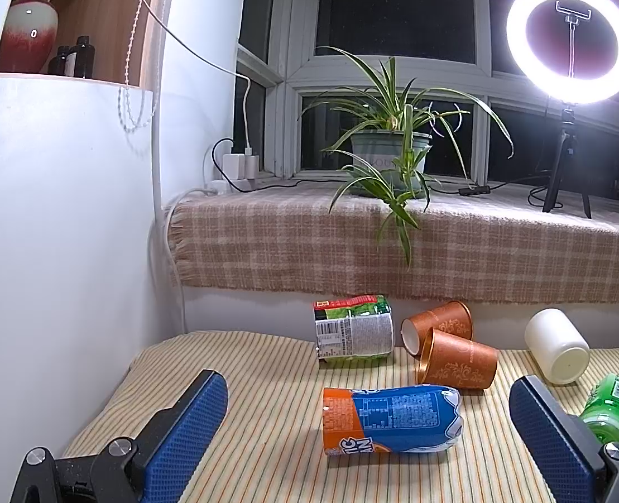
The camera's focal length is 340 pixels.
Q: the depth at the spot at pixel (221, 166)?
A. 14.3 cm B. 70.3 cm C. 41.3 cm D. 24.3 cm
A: B
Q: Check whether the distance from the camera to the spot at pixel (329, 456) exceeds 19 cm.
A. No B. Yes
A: B
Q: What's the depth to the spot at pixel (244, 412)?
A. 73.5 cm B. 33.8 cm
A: B
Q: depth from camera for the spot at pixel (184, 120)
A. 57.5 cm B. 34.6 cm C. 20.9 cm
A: A
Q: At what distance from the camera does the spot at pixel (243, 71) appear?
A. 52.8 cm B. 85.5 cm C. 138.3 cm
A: B
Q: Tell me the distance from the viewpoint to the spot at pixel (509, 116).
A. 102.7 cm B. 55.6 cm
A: A
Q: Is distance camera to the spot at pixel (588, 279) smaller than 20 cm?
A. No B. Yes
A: A
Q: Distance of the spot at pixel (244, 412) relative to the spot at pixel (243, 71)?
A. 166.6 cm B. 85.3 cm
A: B
